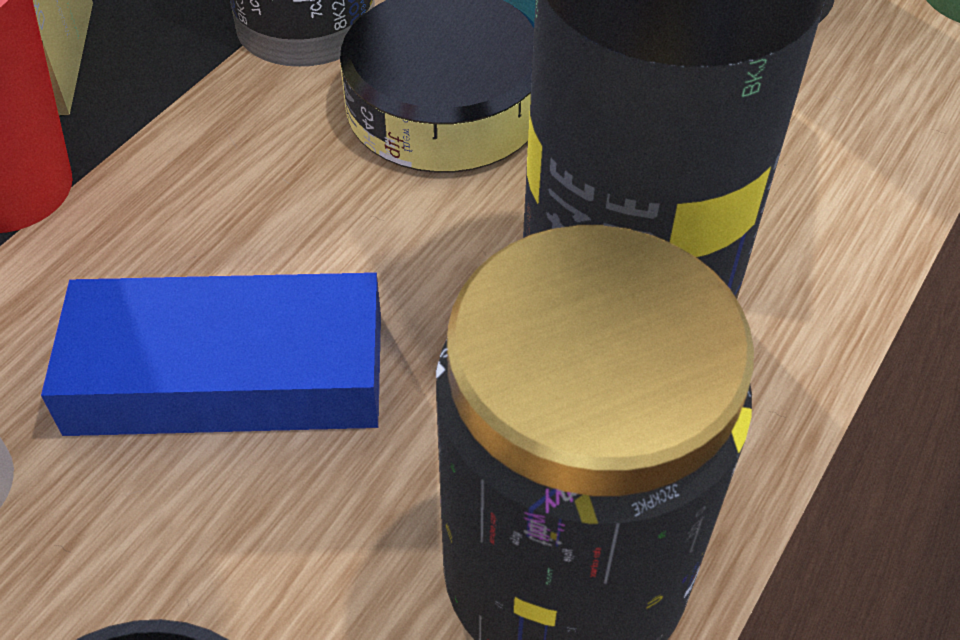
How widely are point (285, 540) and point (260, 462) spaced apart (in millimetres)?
31

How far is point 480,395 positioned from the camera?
250 millimetres

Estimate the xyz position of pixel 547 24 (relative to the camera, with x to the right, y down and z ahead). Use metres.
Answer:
(0.018, -0.078, 0.298)

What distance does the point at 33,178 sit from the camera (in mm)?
431

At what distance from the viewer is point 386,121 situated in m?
0.448

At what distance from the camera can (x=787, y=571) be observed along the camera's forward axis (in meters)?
1.293

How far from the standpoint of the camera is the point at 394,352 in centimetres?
41.1

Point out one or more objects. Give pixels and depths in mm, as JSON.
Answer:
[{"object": "block", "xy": [216, 354], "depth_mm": 379}]

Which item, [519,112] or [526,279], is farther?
[519,112]

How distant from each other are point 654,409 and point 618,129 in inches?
3.41

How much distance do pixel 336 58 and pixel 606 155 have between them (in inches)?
9.26

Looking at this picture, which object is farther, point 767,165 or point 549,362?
point 767,165

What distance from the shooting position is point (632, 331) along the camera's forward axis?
0.261 metres

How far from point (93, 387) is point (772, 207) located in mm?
267

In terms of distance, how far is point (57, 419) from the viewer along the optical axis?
0.380m

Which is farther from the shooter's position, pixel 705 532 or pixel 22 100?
pixel 22 100

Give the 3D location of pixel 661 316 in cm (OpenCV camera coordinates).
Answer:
(4.2, -0.1, 26.4)

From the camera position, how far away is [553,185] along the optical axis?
0.334 meters
